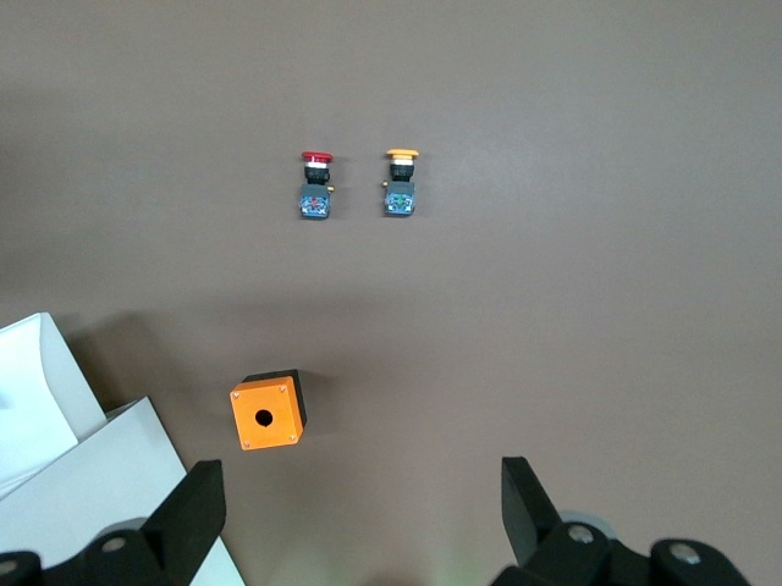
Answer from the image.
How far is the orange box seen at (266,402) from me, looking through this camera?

574 millimeters

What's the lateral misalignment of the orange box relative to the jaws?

140 millimeters left

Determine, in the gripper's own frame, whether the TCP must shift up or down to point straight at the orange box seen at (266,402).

down

